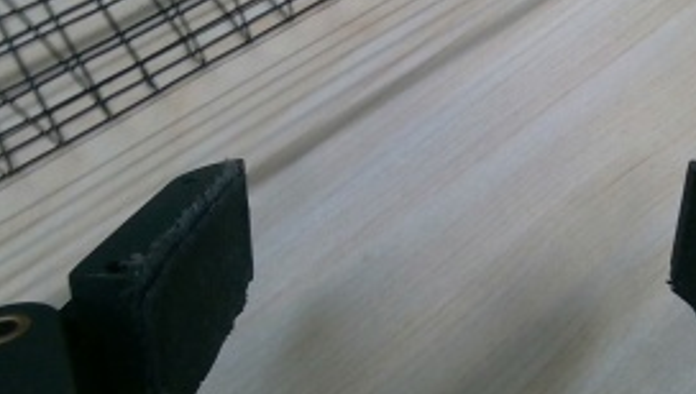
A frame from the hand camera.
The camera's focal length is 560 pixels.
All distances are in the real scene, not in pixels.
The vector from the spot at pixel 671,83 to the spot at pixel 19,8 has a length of 185 mm.
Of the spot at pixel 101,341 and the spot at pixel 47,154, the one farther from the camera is the spot at pixel 47,154.
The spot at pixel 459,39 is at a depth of 151 mm.
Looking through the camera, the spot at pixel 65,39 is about 163 mm away.
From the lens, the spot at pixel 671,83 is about 139 mm away.
